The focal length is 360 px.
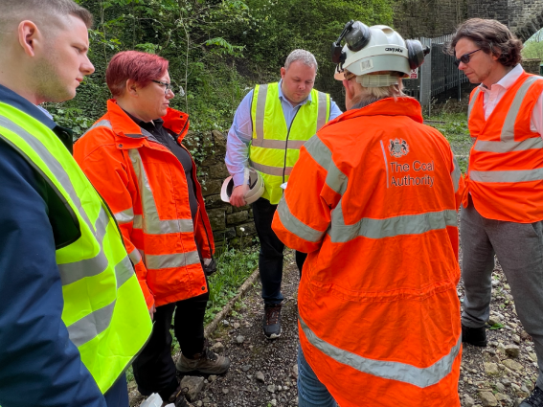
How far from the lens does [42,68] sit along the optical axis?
1.03 m

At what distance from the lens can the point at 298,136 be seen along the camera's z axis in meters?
2.75

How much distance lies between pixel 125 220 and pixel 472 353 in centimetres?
256

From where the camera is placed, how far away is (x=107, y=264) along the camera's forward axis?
105 cm

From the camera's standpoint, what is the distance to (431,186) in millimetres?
1286

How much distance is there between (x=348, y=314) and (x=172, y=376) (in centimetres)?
126

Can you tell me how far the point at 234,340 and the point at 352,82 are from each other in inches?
93.8

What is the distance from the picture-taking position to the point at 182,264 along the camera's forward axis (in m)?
1.97

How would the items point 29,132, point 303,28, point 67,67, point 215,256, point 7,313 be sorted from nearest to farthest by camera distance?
point 7,313 < point 29,132 < point 67,67 < point 215,256 < point 303,28

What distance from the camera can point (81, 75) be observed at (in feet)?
3.84

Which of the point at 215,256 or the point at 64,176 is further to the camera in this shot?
the point at 215,256

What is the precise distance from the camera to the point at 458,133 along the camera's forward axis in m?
9.46

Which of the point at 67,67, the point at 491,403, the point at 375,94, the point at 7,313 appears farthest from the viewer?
the point at 491,403

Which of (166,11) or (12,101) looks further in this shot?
(166,11)

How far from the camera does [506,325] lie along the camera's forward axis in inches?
111

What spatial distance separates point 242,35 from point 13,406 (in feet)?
28.8

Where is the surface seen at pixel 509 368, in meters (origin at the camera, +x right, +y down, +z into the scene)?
(1.70, 1.18, 2.45)

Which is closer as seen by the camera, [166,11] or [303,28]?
[166,11]

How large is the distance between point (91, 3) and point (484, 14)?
41.2ft

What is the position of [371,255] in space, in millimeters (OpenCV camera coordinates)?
(369, 188, 1290)

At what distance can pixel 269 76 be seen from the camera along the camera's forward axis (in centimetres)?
798

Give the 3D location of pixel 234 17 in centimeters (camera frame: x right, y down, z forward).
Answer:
(-62, -320, 612)

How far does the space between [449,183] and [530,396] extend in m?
1.67
